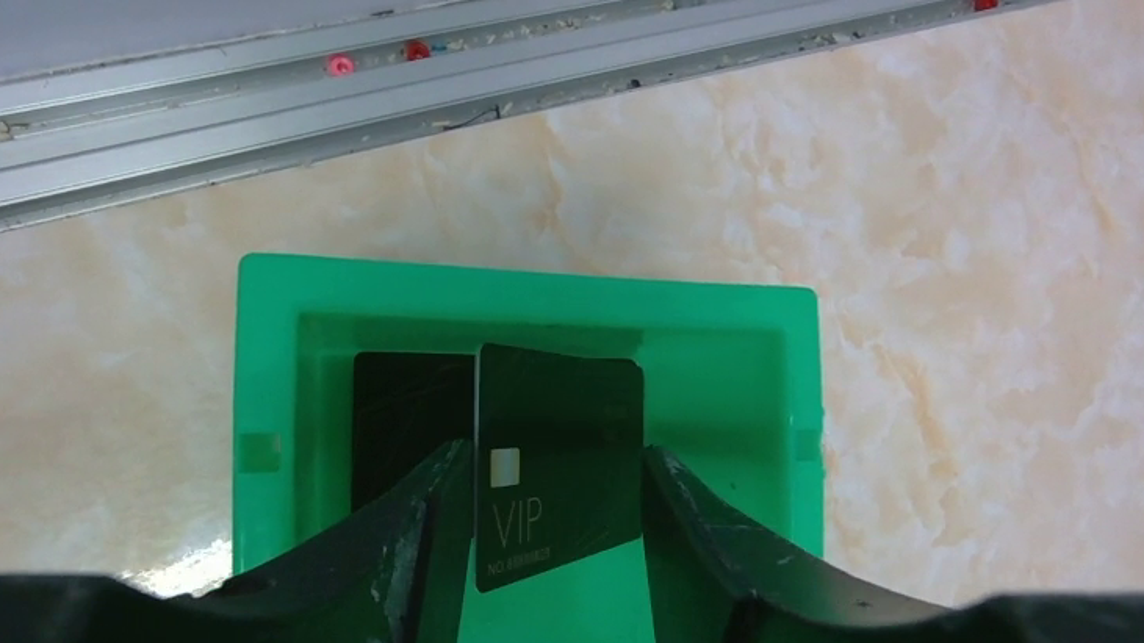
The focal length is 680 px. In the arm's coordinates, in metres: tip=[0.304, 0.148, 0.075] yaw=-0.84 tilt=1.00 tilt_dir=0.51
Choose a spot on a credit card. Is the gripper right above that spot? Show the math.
Credit card: pixel (559, 471)
Spot straight below the gripper: (552, 463)
Gap right in the image ≈ 0.002 m
Gap up in the image ≈ -0.003 m
Image right, in the arm's axes = (cos(yaw), sin(yaw)) = (cos(-0.84), sin(-0.84)) = (0.667, -0.745)
Image up, in the arm's axes = (-sin(yaw), cos(yaw)) = (0.745, 0.667)
Move = gap right * image right + gap up * image up = 0.002 * (0.667, -0.745) + (-0.003) * (0.745, 0.667) = (-0.001, -0.003) m
Target = tip + move = (0.304, 0.148) + (-0.001, -0.003) = (0.303, 0.145) m
Length of the move = sqrt((-0.001)^2 + (-0.003)^2) = 0.003 m
Lined up (within 0.02 m)? 0.003 < 0.02, so yes
